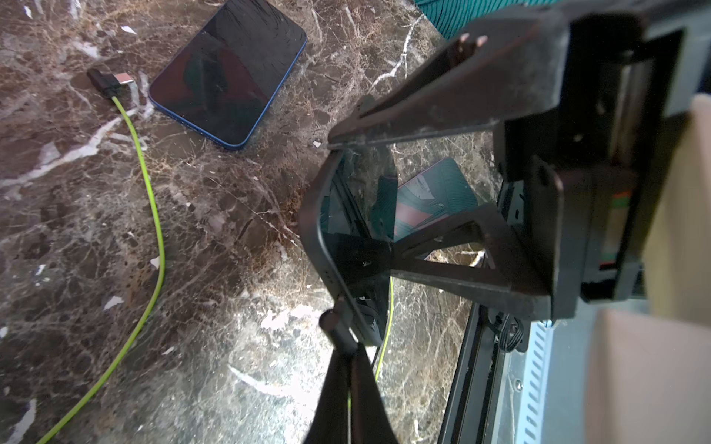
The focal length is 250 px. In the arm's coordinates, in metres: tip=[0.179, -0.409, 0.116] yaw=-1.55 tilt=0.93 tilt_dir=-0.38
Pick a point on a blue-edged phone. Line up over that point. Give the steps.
Blue-edged phone: at (216, 87)
Spot straight below the gripper: (285, 337)
Error right in the picture ≈ -0.072 m
Error up in the picture ≈ 0.172 m
Picture right, in the arm's axes = (cos(yaw), sin(yaw)) = (cos(-1.55), sin(-1.55)) = (0.021, -1.000)
Picture up, in the arm's axes = (-sin(yaw), cos(yaw)) = (1.000, 0.021)
Move = error right × picture right + error up × picture up = -0.072 × (0.021, -1.000) + 0.172 × (1.000, 0.021) = (0.170, 0.076) m
Target = tip + move = (0.179, -0.409) + (0.170, 0.076) = (0.349, -0.333) m
Length of the move = √(0.170² + 0.076²) = 0.186 m
Lined up already (within 0.02 m)? 0.186 ≥ 0.02, so no
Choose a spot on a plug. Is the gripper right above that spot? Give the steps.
Plug: at (107, 84)
Spot straight below the gripper: (285, 337)
Error right in the picture ≈ -0.132 m
Error up in the picture ≈ 0.147 m
Picture right, in the arm's axes = (cos(yaw), sin(yaw)) = (cos(-1.55), sin(-1.55)) = (0.021, -1.000)
Picture up, in the arm's axes = (-sin(yaw), cos(yaw)) = (1.000, 0.021)
Move = error right × picture right + error up × picture up = -0.132 × (0.021, -1.000) + 0.147 × (1.000, 0.021) = (0.144, 0.135) m
Target = tip + move = (0.179, -0.409) + (0.144, 0.135) = (0.323, -0.274) m
Length of the move = √(0.144² + 0.135²) = 0.197 m
Lined up (within 0.02 m)? 0.197 ≥ 0.02, so no
